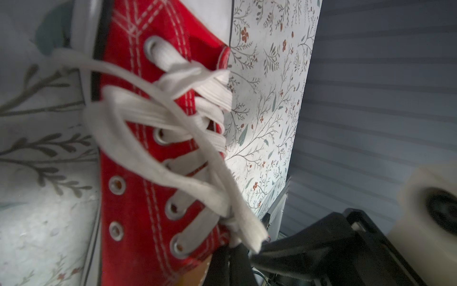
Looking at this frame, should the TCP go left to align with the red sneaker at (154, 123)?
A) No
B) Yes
B
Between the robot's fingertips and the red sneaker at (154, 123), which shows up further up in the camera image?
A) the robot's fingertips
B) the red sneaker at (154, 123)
B
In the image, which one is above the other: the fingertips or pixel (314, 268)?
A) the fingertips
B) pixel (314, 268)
A
